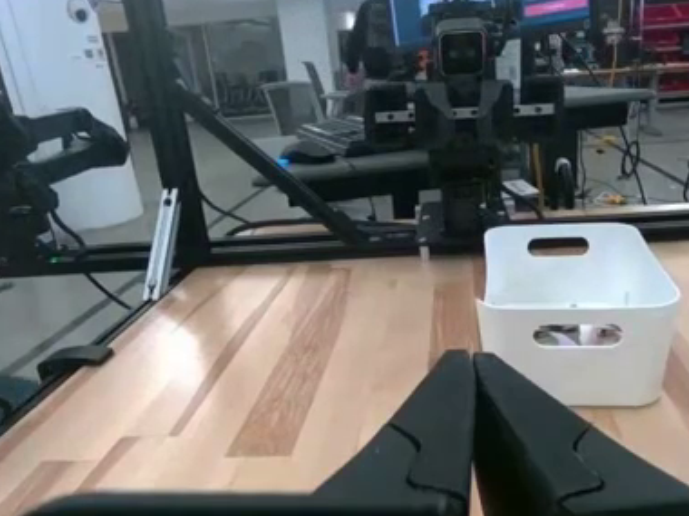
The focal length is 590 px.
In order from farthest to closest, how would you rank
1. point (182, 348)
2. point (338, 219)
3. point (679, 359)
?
point (338, 219)
point (182, 348)
point (679, 359)

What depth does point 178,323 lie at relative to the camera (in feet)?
2.107

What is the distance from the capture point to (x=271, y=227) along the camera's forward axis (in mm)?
940

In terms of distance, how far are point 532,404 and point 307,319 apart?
0.539 metres

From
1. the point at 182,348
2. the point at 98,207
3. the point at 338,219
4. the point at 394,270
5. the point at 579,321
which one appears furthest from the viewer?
the point at 98,207

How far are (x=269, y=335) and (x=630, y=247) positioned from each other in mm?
344

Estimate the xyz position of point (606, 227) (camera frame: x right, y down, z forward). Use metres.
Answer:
(0.238, -0.028, 0.514)

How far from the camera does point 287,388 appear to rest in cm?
48.3

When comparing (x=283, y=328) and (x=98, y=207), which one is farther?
(x=98, y=207)

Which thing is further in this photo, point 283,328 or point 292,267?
point 292,267

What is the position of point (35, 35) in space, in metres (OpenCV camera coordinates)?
(-1.702, -1.239, 3.564)

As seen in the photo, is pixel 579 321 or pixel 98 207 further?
pixel 98 207

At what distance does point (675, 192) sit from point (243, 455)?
12.385 ft

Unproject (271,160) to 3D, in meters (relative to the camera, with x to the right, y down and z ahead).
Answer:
(-0.089, -0.122, 0.766)

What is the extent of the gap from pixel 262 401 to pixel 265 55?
431.6 cm

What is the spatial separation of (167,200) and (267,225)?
0.655 feet

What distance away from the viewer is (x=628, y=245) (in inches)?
19.40

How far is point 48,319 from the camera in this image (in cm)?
80.2

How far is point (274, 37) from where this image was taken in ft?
14.574

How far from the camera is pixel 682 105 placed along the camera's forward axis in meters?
4.801

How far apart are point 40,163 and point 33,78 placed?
10.225ft

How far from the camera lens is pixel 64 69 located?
370.8 centimetres

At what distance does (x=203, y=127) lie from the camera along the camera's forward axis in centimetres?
78.0
